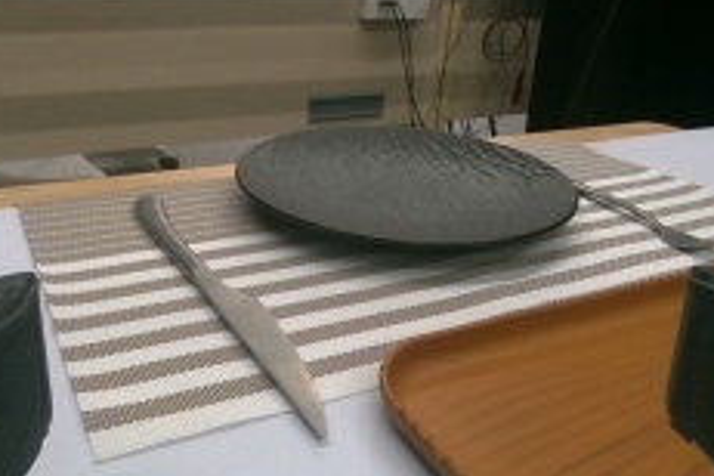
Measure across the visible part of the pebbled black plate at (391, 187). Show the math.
Actual size: about 20.0 cm
Opposite edges: (242, 187), (570, 187)
Size in the image = 570 - 242 = 328 px
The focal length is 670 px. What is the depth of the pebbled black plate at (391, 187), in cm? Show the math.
Depth = focal length * actual size / size in the image = 670 * 20.0 / 328 = 40.9 cm
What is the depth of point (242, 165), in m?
0.418
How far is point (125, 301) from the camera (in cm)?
31.0
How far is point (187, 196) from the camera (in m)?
0.433
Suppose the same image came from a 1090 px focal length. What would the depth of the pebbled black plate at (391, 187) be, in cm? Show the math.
Depth = focal length * actual size / size in the image = 1090 * 20.0 / 328 = 66.5 cm
